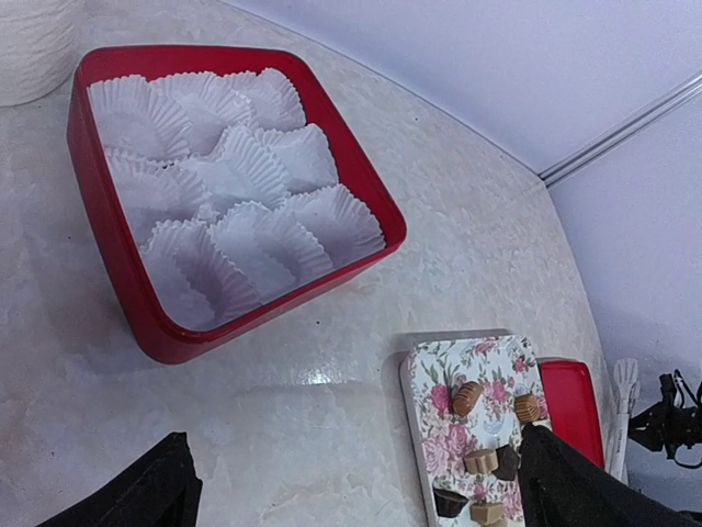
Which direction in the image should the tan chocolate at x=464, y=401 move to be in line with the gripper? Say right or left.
Left

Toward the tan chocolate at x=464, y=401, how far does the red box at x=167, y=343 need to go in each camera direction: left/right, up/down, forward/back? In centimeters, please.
Right 17.3 centimeters, down 7.6 centimeters, forward 13.6 centimeters

